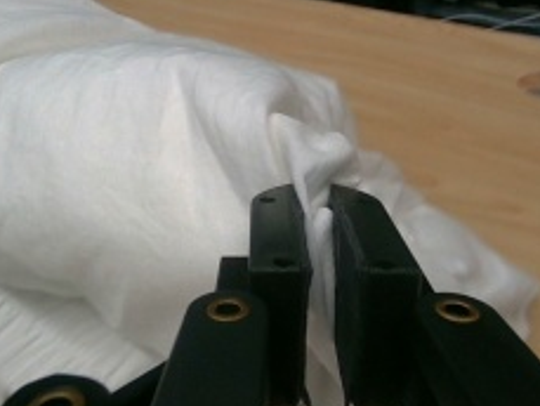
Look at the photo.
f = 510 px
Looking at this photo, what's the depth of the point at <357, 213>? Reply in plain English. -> The point at <357, 213> has a depth from the camera of 9 centimetres.
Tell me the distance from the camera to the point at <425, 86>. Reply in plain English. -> The point at <425, 86> lies at roughly 42 centimetres from the camera.
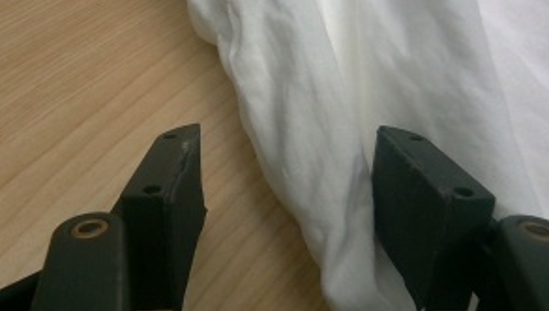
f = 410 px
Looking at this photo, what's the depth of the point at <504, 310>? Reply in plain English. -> The point at <504, 310> has a depth from the camera of 7 centimetres.
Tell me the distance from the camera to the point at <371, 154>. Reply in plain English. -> The point at <371, 154> lies at roughly 12 centimetres from the camera.
